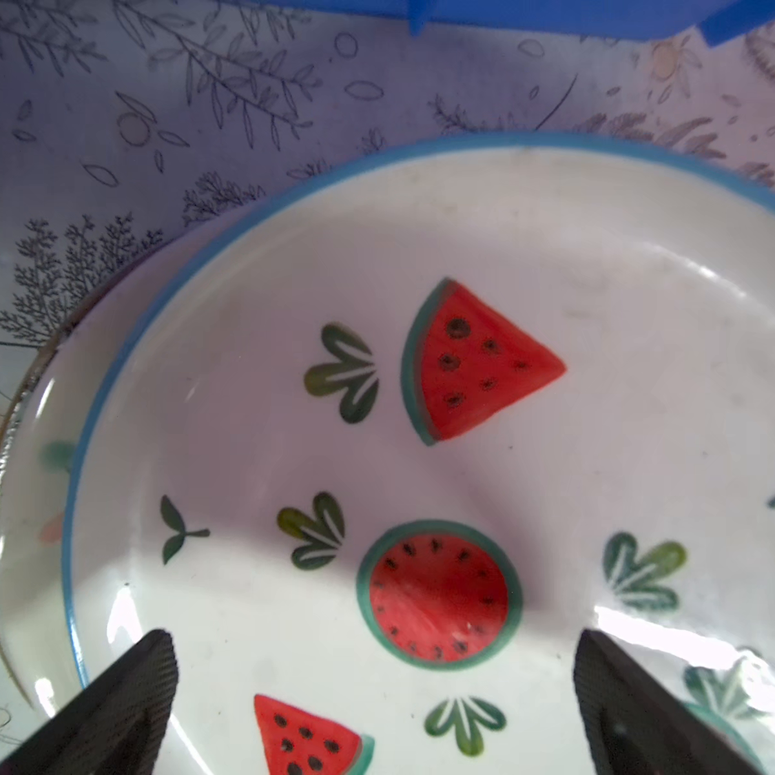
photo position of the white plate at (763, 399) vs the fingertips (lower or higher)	higher
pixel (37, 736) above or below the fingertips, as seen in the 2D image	below
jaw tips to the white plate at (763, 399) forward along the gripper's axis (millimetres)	18
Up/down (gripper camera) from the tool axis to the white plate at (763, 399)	up
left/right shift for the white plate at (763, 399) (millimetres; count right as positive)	81
